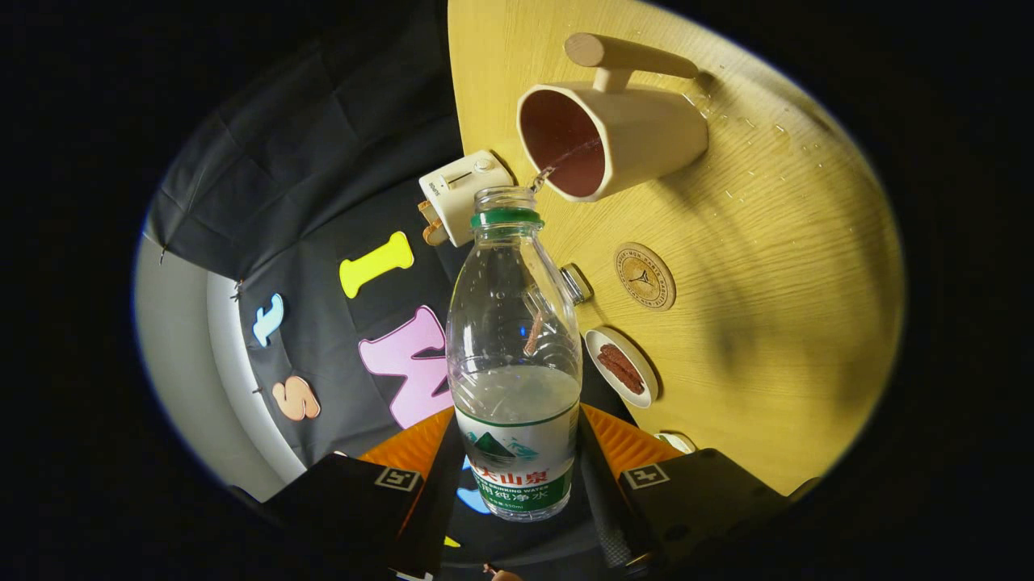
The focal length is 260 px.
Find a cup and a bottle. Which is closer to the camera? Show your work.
Cup: pixel (610, 136), depth ≈ 7.3 cm
Bottle: pixel (514, 355), depth ≈ 10.0 cm
Comparison: 7.3 < 10.0
Closer to the camera: cup
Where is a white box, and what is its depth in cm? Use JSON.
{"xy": [462, 194], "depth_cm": 41.4}
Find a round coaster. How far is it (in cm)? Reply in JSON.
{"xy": [643, 276], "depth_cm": 27.6}
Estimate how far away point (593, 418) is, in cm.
12.0
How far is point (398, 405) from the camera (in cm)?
66.0
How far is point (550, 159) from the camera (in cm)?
12.8
